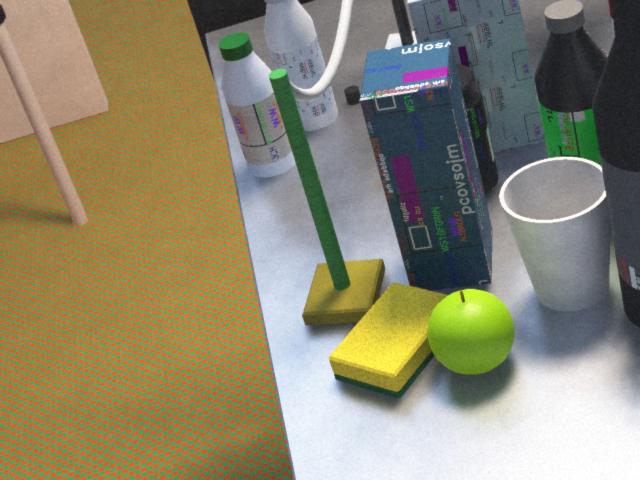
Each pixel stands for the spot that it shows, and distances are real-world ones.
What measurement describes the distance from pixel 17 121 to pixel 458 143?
80.86 inches

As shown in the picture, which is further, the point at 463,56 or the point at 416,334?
the point at 463,56

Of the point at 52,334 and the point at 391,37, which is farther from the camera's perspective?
the point at 52,334

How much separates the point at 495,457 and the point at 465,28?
41.0 centimetres

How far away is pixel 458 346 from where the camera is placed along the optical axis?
102.6 centimetres

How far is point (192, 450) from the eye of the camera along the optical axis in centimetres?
207.2

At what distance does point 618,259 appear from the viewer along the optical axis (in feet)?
3.40

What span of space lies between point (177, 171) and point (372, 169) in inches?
56.65

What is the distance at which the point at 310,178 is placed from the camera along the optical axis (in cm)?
109.4

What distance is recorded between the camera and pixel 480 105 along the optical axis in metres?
1.20

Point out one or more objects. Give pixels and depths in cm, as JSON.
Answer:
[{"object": "sponge", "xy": [388, 342], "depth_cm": 107.7}, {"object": "box", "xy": [428, 164], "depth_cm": 107.7}]

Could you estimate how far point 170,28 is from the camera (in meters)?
3.24

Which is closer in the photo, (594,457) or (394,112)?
(594,457)

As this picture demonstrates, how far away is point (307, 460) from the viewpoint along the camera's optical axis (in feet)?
3.38

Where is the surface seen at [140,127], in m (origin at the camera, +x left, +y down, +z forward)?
(0.374, -0.234, 2.899)

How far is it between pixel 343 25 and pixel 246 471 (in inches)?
37.31

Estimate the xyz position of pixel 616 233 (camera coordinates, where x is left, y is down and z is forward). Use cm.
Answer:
(-21.7, -0.5, 101.7)

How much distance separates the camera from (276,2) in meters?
1.33
